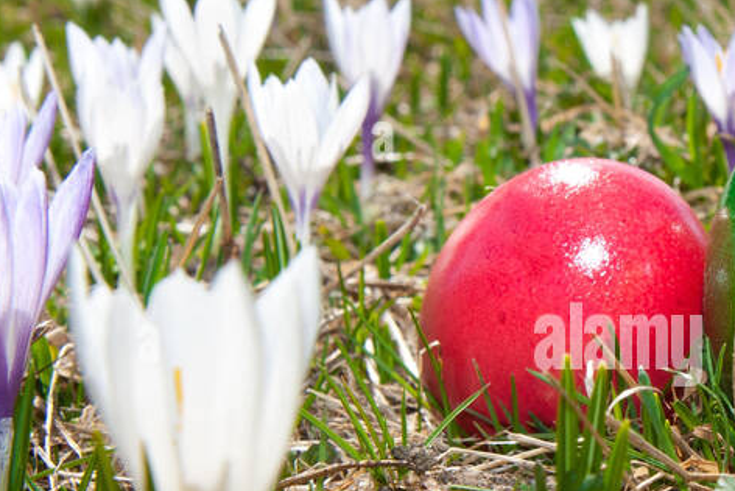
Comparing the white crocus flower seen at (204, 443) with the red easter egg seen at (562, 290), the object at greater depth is the red easter egg.
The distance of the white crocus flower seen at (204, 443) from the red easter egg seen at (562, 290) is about 10.4 centimeters.
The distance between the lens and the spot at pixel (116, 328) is 19.1 centimeters.
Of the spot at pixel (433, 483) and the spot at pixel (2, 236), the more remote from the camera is the spot at pixel (433, 483).
